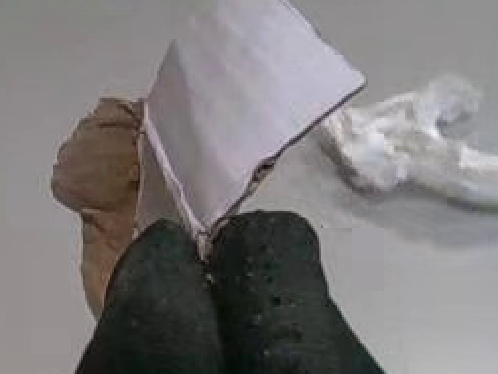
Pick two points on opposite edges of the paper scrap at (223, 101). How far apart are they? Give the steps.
True span ≈ 3.6 cm
Opposite edges: (138, 188), (306, 19)
Span in the image = √((306 − 138)² + (188 − 19)²) = 238 px
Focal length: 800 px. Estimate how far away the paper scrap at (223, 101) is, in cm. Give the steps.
Distance from the camera = focal length × true span ÷ span in the image = 800 × 3.6 ÷ 238 = 12.1 cm
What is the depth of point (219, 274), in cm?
9.0
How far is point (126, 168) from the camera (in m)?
0.134
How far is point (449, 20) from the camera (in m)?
0.455
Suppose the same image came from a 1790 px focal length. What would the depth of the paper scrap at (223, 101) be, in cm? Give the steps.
Distance from the camera = focal length × true span ÷ span in the image = 1790 × 3.6 ÷ 238 = 27.1 cm
